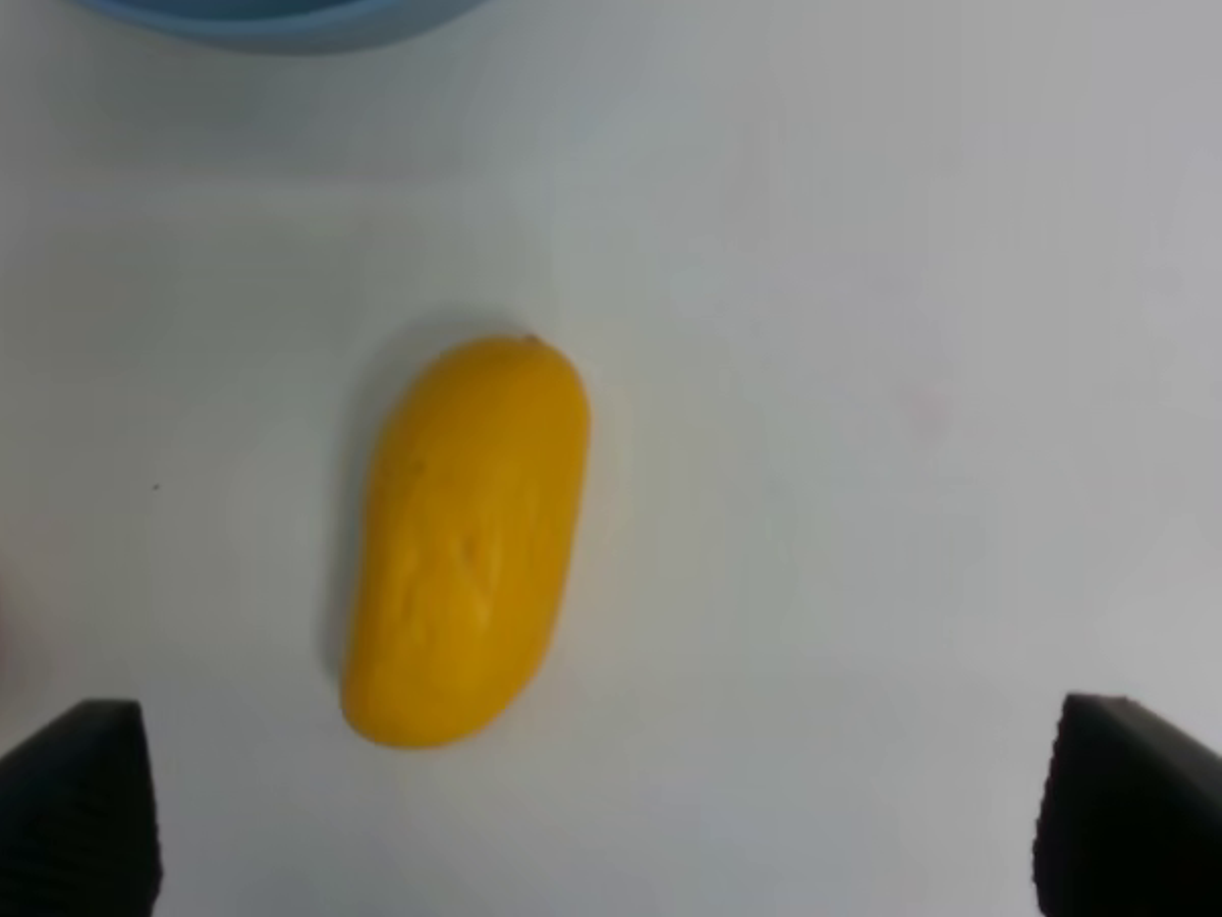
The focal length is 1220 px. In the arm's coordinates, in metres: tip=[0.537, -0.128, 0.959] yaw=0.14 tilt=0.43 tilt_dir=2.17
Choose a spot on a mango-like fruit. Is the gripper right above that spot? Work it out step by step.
Mango-like fruit: at (477, 465)
Going straight down, the gripper lands at: (738, 601)
Gap right in the image: about -0.057 m
Gap up in the image: about 0.035 m
Image right, in the arm's axes = (cos(yaw), sin(yaw)) = (cos(0.14), sin(0.14)) = (0.990, 0.140)
Image up, in the arm's axes = (-sin(yaw), cos(yaw)) = (-0.140, 0.990)
Move = gap right * image right + gap up * image up = -0.057 * (0.990, 0.140) + 0.035 * (-0.140, 0.990) = (-0.061, 0.027) m
New position = tip + move = (0.537, -0.128) + (-0.061, 0.027) = (0.476, -0.101) m
Length of the move = sqrt((-0.061)^2 + 0.027^2) = 0.067 m
Lined up (within 0.02 m)? 0.067 >= 0.02, so no
